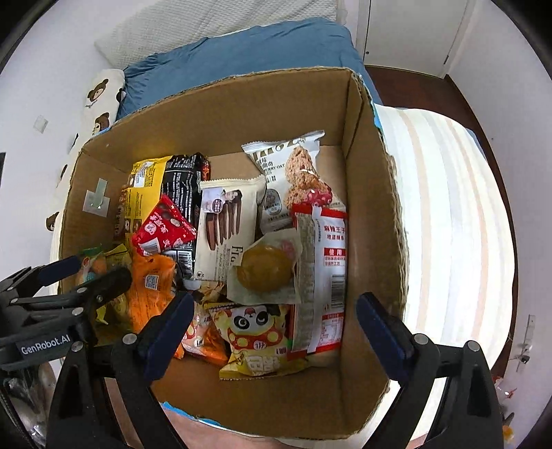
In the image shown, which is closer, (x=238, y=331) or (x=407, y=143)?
(x=238, y=331)

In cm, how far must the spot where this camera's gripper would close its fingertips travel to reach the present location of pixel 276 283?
3.1

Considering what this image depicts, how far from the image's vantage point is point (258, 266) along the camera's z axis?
0.160 m

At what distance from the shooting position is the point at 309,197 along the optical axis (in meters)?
0.185

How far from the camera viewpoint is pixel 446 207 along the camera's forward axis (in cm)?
17.4

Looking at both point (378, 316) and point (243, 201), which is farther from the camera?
point (243, 201)

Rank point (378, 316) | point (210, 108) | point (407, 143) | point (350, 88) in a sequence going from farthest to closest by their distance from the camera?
point (407, 143) → point (210, 108) → point (350, 88) → point (378, 316)

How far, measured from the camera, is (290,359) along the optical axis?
16.5 cm

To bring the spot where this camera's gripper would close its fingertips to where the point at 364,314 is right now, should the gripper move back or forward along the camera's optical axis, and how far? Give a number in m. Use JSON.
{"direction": "back", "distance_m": 0.034}

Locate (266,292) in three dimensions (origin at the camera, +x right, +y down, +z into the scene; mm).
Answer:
(-6, 46, 167)

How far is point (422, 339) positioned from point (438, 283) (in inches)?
6.03

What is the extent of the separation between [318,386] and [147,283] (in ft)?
0.613

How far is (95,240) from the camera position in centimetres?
22.1

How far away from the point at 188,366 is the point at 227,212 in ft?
0.526

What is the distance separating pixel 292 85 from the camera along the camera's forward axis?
0.438 feet

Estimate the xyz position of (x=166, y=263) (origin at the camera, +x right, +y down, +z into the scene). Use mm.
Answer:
(-102, 27, 184)

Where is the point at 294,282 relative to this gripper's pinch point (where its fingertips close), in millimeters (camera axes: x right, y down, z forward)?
(15, 0, 35)

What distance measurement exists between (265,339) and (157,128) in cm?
23.0

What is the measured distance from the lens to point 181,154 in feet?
0.753

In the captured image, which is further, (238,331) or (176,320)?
(238,331)

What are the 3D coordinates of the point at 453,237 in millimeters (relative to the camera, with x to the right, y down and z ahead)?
(192, 2, 168)

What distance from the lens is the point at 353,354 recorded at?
0.147m

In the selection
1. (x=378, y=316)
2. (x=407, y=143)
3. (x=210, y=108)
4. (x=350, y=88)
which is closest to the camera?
(x=378, y=316)

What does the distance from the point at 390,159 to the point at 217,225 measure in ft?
0.520

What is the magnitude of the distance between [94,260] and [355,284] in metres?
0.276

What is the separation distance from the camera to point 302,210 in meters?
0.182

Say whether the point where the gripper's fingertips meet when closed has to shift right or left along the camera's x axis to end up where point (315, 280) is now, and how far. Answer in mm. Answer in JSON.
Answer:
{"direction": "right", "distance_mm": 34}
